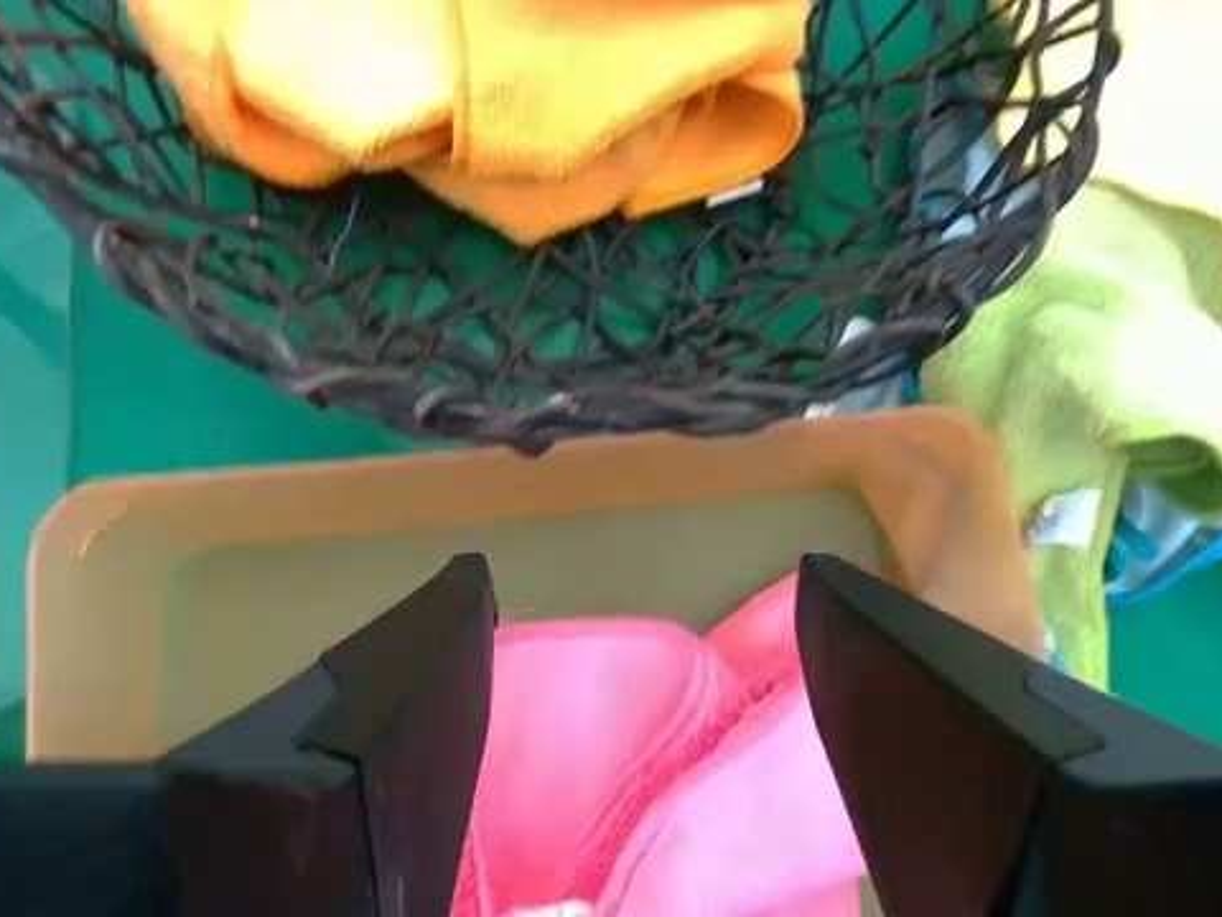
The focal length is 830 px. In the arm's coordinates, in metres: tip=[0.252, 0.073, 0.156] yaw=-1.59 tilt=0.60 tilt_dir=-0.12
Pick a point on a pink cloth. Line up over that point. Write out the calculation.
Pink cloth: at (640, 755)
Spot straight below the gripper: (577, 631)
Error right in the image ≈ 0.020 m
Error up in the image ≈ -0.037 m
Image right, in the arm's axes = (cos(yaw), sin(yaw)) = (cos(-1.59), sin(-1.59)) = (-0.019, -1.000)
Image up, in the arm's axes = (-sin(yaw), cos(yaw)) = (1.000, -0.019)
Move = error right × image right + error up × image up = 0.020 × (-0.019, -1.000) + (-0.037) × (1.000, -0.019) = (-0.037, -0.019) m
New position = tip + move = (0.252, 0.073) + (-0.037, -0.019) = (0.215, 0.054) m
Distance to move = √((-0.037)² + (-0.019)²) = 0.042 m
Already lined up (within 0.02 m)? 0.042 ≥ 0.02, so no
